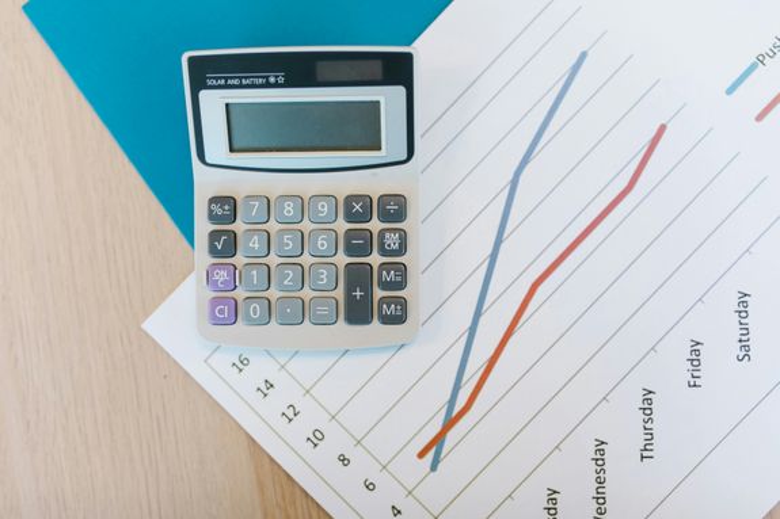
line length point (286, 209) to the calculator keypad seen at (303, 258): 1 inch
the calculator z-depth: 19 inches
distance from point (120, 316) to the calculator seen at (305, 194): 4 inches
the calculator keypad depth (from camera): 19 inches
